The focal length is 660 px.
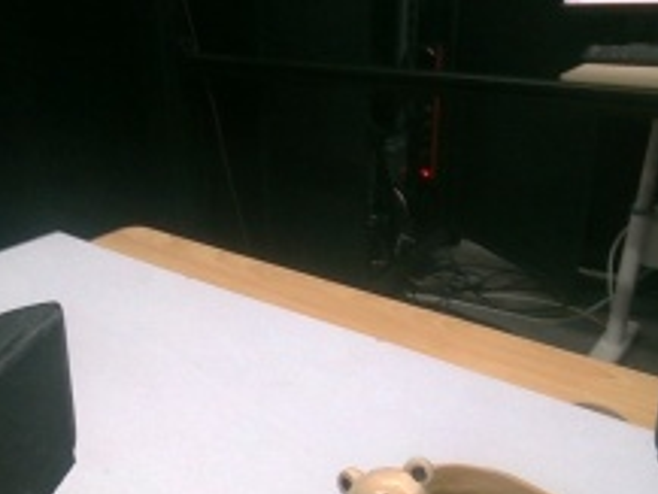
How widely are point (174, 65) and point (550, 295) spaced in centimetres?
122.5

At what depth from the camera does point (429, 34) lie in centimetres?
211.7

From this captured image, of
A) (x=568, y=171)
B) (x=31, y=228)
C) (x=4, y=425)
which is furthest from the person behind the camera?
(x=568, y=171)

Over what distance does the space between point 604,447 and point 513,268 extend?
175.3cm

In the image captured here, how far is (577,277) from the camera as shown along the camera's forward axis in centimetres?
185.5

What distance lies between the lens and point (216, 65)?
1.42 meters

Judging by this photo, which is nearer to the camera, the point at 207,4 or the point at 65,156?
the point at 65,156

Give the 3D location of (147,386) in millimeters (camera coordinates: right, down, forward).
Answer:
(-123, 94, 431)

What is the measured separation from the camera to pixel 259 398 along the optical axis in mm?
421

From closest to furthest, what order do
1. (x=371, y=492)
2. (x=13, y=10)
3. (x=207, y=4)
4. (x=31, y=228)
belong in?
1. (x=371, y=492)
2. (x=13, y=10)
3. (x=31, y=228)
4. (x=207, y=4)

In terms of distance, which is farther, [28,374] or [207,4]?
[207,4]

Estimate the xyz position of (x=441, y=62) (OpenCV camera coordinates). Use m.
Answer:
(0.348, -0.577, 2.127)

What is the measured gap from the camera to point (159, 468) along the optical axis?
1.168ft

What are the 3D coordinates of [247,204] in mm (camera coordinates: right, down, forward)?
(-207, -104, 1650)

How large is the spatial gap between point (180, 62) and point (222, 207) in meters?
0.36

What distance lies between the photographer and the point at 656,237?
1.65m

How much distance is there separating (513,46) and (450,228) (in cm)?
60.1

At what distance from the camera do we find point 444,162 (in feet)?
7.23

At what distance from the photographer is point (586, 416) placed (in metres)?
0.40

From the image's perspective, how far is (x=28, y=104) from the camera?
1.24 m

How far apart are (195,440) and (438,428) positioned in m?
0.14

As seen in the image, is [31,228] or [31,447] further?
[31,228]

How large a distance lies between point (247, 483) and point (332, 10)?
1.34 meters
